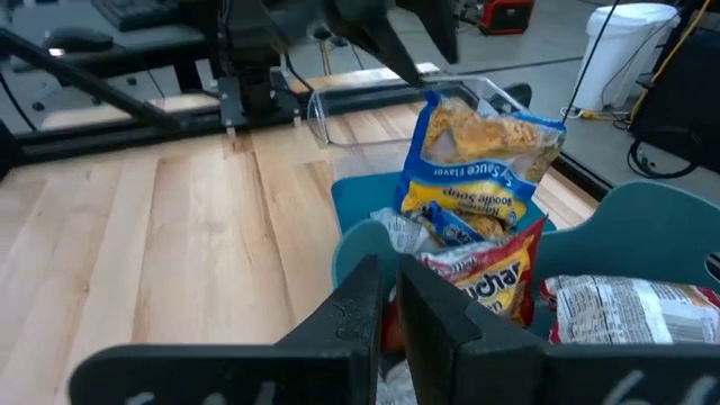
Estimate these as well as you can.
**How far is the yellow-and-blue noodle packet at [478, 158] laterally from where the fingertips are?**
The side offset from the fingertips to the yellow-and-blue noodle packet at [478, 158] works out to 90 mm to the right.

**How far should I advance the hand so its fingertips are level with the yellow-and-blue noodle packet at [478, 158]?**
In the pointing direction, the distance still to close between the jaws and the yellow-and-blue noodle packet at [478, 158] is 202 mm.

